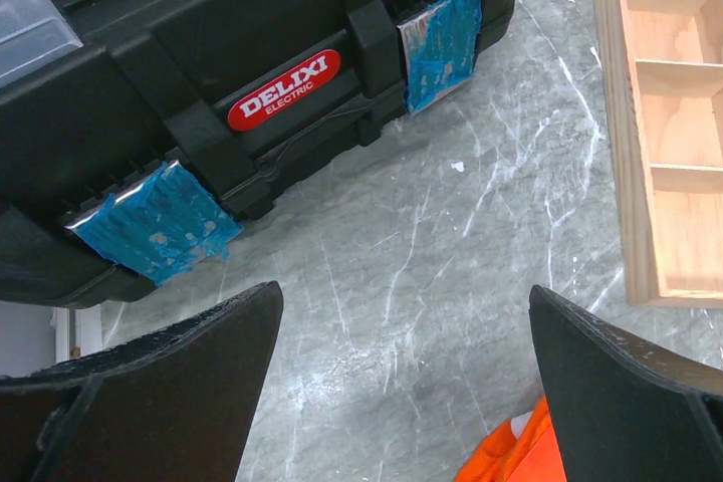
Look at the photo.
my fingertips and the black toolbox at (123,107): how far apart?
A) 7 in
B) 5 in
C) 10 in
A)

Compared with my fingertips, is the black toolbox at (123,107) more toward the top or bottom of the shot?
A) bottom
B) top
B)

